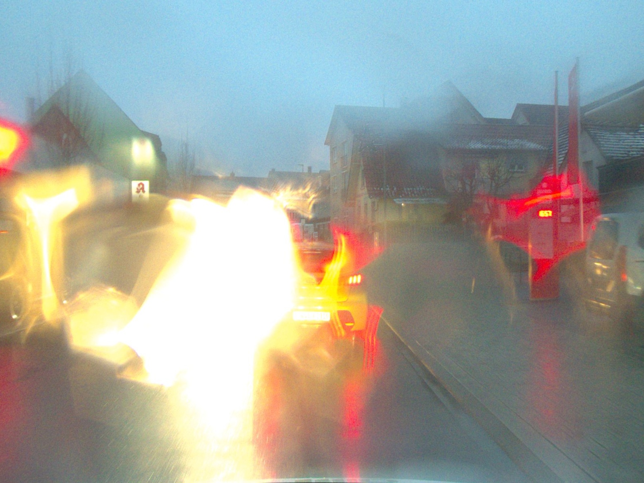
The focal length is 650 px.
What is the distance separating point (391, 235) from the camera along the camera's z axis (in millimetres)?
30839

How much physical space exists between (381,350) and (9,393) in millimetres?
4559

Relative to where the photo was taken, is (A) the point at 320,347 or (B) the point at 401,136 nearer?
(A) the point at 320,347

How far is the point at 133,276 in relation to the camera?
24.4 meters

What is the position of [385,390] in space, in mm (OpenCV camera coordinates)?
(643, 1433, 6568)

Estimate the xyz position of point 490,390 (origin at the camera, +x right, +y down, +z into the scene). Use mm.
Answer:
(1663, 1404, 6468)

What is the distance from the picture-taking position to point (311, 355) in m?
8.65

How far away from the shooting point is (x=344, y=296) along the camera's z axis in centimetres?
884

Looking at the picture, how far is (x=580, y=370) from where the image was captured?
7241 mm

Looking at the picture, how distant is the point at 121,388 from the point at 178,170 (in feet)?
103

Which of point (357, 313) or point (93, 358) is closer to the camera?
point (93, 358)

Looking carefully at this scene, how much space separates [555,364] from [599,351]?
0.98m

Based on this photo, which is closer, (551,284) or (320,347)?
(320,347)

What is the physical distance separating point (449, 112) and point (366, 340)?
48.5 meters

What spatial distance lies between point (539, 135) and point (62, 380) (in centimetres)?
4479

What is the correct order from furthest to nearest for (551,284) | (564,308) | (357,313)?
(551,284) → (564,308) → (357,313)

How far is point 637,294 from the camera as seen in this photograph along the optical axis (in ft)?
31.8

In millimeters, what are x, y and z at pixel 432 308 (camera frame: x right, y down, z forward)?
(2323, 1324, 13636)

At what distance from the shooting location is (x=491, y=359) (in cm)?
794

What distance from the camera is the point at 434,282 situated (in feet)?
65.5

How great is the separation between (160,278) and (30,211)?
508 cm

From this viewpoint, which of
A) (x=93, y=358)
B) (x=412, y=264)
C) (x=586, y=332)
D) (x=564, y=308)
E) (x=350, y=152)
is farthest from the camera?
(x=350, y=152)

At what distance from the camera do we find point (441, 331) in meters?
10.5
